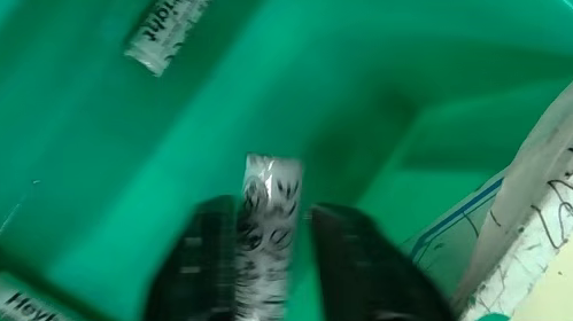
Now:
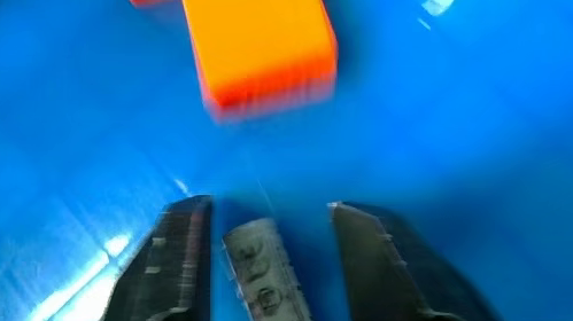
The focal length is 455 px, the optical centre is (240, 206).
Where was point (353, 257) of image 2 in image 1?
on the gripper
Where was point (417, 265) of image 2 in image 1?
on the gripper
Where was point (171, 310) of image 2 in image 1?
on the gripper
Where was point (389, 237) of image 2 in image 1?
on the gripper
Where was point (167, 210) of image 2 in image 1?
on the gripper
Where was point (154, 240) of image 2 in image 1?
on the gripper
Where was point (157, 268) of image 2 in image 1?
on the gripper
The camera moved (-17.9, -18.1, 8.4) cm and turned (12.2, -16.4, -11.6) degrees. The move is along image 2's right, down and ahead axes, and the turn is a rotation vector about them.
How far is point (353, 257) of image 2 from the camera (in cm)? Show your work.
Same point in image 1: it moves with the camera, so can't triangulate
Estimated depth ≈ 9.7 cm
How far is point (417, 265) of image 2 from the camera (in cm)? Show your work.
Same point in image 1: it moves with the camera, so can't triangulate
Estimated depth ≈ 7.6 cm
